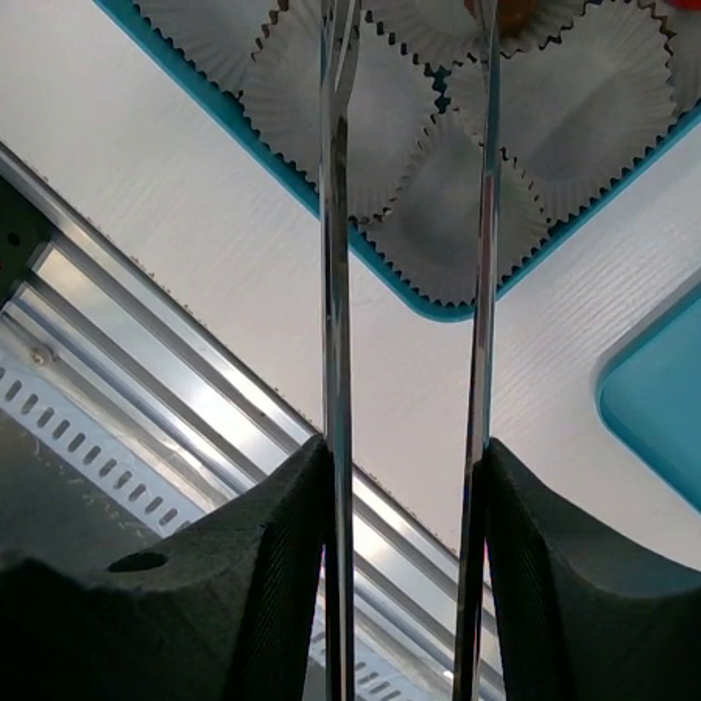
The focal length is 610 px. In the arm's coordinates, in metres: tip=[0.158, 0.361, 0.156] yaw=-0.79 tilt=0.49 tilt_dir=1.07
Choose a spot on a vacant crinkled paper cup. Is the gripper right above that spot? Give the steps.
Vacant crinkled paper cup: at (586, 100)
Where the gripper would land: (446, 329)
Error right in the image ≈ 0.047 m
Error up in the image ≈ 0.080 m
Image right, in the arm's axes = (cos(yaw), sin(yaw)) = (cos(-0.79), sin(-0.79)) = (0.704, -0.710)
Image up, in the arm's axes = (-sin(yaw), cos(yaw)) = (0.710, 0.704)
Move = error right × image right + error up × image up = 0.047 × (0.704, -0.710) + 0.080 × (0.710, 0.704) = (0.090, 0.023) m
Goal = tip + move = (0.158, 0.361) + (0.090, 0.023) = (0.248, 0.384) m
Length of the move = √(0.090² + 0.023²) = 0.093 m
Lined up (within 0.02 m)? 0.093 ≥ 0.02, so no
